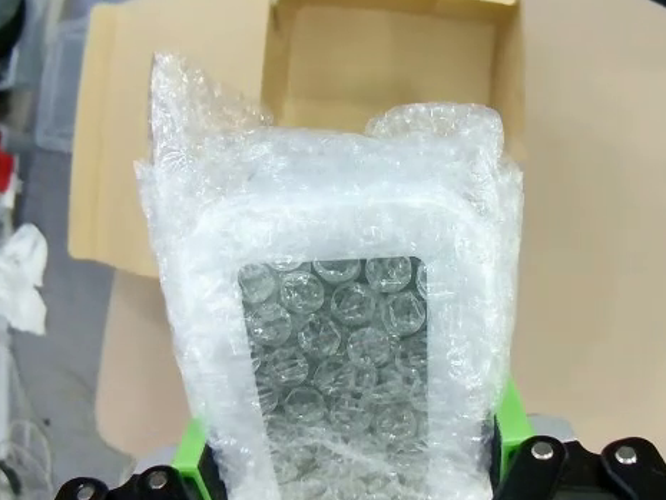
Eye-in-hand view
1. Please identify which of the surface at (537, 284) and the surface at (599, 493) is nearest the camera.
The surface at (599, 493)
2. Please report the distance between the lens and the surface at (305, 466).
Roughly 11.9 cm
3. So how far away from us is the surface at (615, 328) in this picture?
Roughly 44.7 cm
4. Say which is more distant from the camera: the surface at (615, 247) or the surface at (32, 176).
The surface at (32, 176)
